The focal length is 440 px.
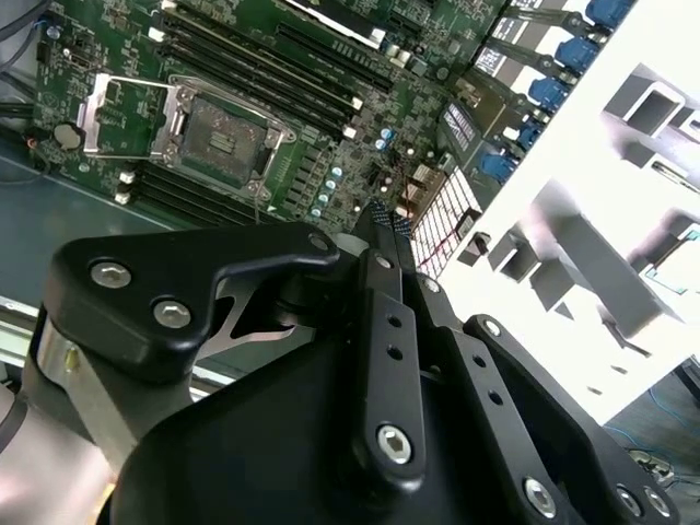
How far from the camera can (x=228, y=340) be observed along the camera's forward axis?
0.10 m

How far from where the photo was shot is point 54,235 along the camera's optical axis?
0.31 meters

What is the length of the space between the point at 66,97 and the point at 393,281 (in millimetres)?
343

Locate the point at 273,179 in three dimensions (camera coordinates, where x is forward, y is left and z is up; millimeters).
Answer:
(360, 61, 67)

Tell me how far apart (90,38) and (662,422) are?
2.19m

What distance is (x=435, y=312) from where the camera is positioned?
4.41 inches

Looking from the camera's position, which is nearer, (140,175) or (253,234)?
(253,234)

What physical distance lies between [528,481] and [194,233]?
78 mm

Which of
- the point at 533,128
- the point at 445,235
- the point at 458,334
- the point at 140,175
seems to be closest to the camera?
the point at 458,334

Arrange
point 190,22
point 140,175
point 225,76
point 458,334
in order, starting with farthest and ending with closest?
point 140,175 > point 225,76 > point 190,22 > point 458,334

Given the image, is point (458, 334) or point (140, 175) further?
point (140, 175)

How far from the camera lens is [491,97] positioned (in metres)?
0.24

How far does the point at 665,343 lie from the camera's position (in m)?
0.28

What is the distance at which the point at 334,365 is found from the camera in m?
0.08

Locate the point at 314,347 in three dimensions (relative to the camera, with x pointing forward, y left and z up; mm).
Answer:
(86, 7, -17)

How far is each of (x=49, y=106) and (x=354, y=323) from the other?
364 millimetres

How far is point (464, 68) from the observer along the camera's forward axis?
0.31 meters

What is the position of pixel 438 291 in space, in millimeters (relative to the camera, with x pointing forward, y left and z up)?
(125, -26, -9)

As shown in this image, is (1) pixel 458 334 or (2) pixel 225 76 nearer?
(1) pixel 458 334

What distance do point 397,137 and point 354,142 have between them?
1.32 inches

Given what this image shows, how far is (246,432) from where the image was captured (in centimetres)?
6.2

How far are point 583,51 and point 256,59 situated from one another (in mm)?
216

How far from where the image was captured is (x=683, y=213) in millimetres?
379
